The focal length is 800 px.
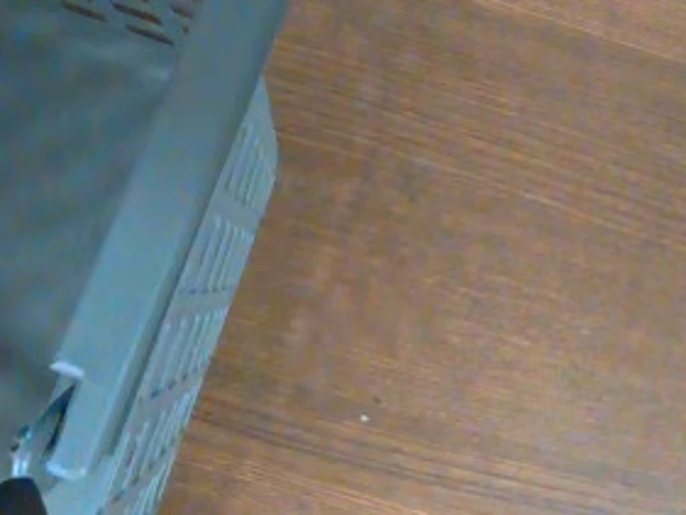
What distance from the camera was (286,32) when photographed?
1.490ft

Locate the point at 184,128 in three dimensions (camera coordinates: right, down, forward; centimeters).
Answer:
(-3.1, -2.6, 16.2)

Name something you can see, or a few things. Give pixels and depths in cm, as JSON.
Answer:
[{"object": "grey basket", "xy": [191, 140], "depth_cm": 16.2}]

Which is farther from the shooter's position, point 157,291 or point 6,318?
point 6,318

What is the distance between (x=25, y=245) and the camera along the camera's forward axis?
17.19 inches

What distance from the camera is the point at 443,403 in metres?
0.433

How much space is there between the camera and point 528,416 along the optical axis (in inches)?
16.85

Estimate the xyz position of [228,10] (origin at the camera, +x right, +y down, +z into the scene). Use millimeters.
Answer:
(-22, -50, 163)

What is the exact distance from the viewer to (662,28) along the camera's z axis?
1.425 feet

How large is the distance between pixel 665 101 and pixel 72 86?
0.326 meters

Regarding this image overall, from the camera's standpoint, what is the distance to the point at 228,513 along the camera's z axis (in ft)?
1.443

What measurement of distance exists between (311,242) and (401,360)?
8.1 cm

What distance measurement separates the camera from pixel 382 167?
445 millimetres

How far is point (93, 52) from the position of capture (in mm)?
442

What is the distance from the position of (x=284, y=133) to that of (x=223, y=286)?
119mm

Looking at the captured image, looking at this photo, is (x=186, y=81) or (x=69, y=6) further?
(x=69, y=6)

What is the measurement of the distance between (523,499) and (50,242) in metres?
0.286
